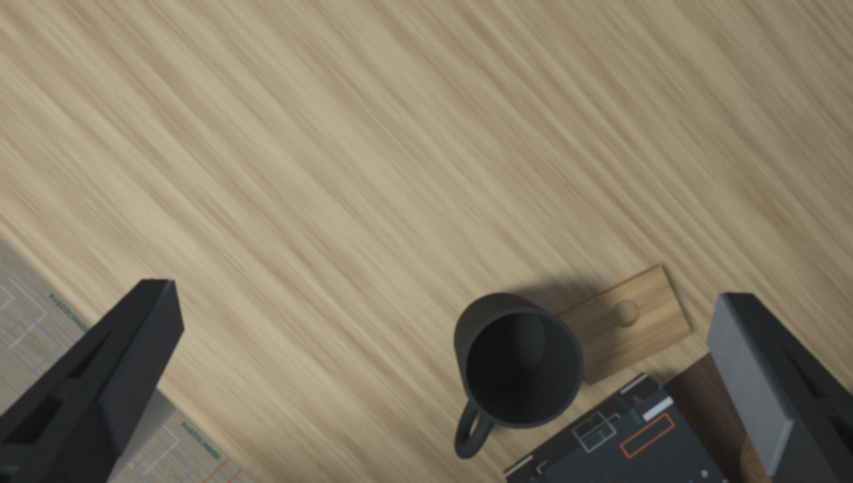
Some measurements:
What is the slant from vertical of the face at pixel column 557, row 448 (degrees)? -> 0 deg
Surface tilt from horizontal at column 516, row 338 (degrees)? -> 0 deg
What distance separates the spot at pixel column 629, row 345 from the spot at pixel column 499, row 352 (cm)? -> 9.4 centimetres
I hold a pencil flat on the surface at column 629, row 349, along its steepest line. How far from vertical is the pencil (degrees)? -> 90 deg
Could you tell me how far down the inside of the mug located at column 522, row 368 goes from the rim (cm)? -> 8.0 centimetres
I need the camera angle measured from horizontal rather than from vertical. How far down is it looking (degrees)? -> 84 deg
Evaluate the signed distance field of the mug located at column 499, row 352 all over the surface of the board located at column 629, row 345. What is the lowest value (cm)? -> 0.7 centimetres
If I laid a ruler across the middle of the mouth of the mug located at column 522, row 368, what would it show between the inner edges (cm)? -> 7.0 centimetres
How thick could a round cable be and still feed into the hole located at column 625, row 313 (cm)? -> 2.0 centimetres
